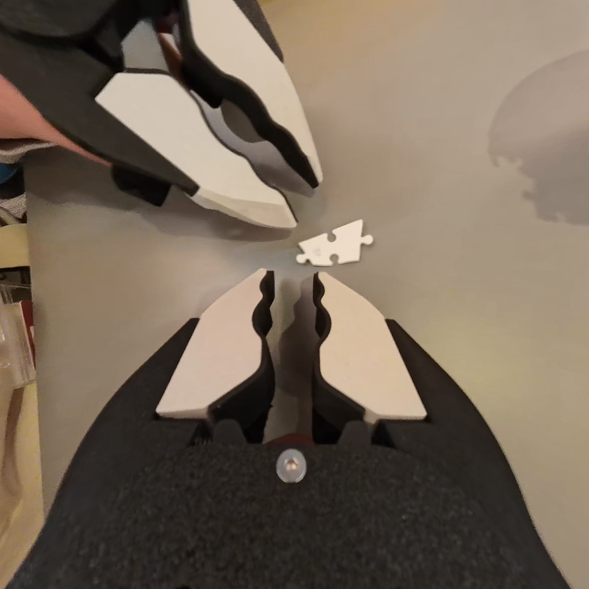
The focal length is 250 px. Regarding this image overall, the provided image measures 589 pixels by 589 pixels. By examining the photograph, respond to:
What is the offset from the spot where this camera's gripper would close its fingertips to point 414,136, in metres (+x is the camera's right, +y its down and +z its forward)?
(0.076, -0.090, 0.014)

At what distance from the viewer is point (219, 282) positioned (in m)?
0.16

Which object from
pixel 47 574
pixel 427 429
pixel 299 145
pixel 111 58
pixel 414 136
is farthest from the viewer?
pixel 414 136

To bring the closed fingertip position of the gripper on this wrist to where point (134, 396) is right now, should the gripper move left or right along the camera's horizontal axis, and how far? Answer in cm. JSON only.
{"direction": "left", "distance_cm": 4.2}

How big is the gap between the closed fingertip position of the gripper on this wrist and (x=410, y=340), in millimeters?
75

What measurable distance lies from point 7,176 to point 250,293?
0.28 meters

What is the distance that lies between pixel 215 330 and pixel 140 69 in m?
0.10

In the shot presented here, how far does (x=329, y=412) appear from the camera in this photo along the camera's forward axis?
7.3 cm

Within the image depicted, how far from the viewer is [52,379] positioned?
0.17 m

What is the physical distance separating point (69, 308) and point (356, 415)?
0.710 ft

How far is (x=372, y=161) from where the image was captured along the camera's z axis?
0.16 m

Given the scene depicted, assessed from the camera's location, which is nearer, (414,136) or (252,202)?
(252,202)

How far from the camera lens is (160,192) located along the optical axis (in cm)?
12.4

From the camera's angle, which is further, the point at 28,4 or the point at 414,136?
the point at 414,136

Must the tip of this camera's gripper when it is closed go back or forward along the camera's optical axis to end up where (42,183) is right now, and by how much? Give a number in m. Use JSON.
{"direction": "forward", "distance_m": 0.067}

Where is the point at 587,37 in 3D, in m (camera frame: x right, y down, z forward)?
(0.175, -0.153, 0.147)

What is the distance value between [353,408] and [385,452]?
0.047ft

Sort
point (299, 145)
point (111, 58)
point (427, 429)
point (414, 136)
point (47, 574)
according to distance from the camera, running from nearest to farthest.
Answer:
point (47, 574)
point (427, 429)
point (111, 58)
point (299, 145)
point (414, 136)

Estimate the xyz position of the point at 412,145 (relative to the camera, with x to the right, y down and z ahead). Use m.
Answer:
(0.075, -0.094, 0.156)

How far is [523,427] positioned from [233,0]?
0.750ft

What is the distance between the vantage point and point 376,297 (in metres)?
0.14

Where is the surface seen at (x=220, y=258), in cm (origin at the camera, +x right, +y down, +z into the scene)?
(-5.0, -2.4, 16.7)

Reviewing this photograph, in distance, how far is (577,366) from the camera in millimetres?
119

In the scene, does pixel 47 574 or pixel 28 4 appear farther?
pixel 28 4

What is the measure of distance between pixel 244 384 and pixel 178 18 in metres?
0.15

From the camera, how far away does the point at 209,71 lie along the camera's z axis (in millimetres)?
103

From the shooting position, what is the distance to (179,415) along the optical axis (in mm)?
62
